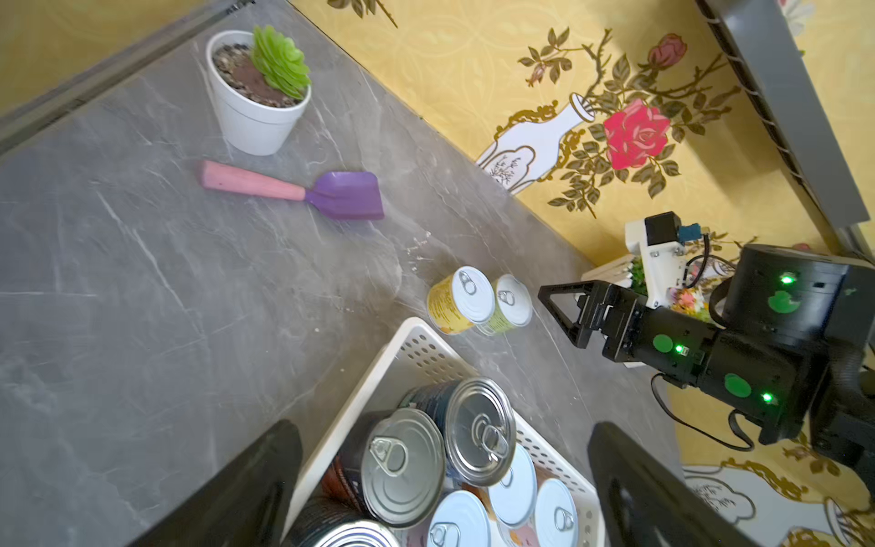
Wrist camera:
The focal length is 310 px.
Before grasping the yellow can at column 460, row 302, does the gripper need to go left? Answer: Nope.
Before grasping the pink handle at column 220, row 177, does the gripper need to go left? Answer: Yep.
Before grasping the potted succulent, does the gripper need to go left? Answer: Yep.
Before grasping the basket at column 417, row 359, does the gripper need to go left? Answer: Yep.
How far is the potted succulent from the tool's pointing line, up or down, in the wrist camera image? Answer: Up 103 millimetres.
